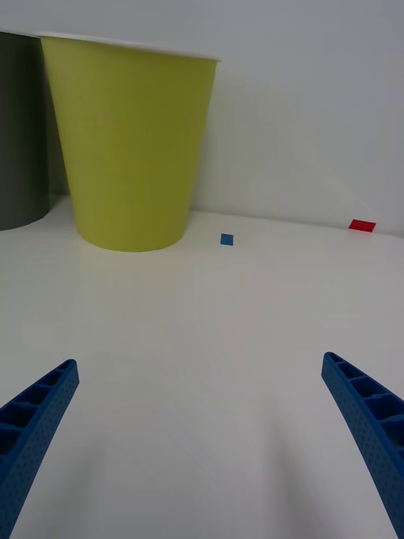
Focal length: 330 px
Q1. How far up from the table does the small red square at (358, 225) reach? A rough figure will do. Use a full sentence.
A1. As it sits, the small red square at (358, 225) is 15 mm tall.

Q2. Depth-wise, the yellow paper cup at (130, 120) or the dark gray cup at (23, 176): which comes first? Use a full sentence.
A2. The yellow paper cup at (130, 120) and the dark gray cup at (23, 176) differ in depth, and the closer of them is the yellow paper cup.

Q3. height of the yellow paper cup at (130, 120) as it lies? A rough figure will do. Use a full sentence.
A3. As it sits, the yellow paper cup at (130, 120) is 222 mm tall.

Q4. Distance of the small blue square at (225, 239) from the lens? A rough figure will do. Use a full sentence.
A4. The range from the camera to the small blue square at (225, 239) is 498 mm.

